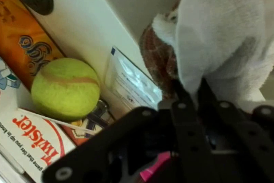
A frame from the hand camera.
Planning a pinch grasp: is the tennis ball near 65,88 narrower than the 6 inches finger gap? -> Yep
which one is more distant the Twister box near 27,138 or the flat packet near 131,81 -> The Twister box
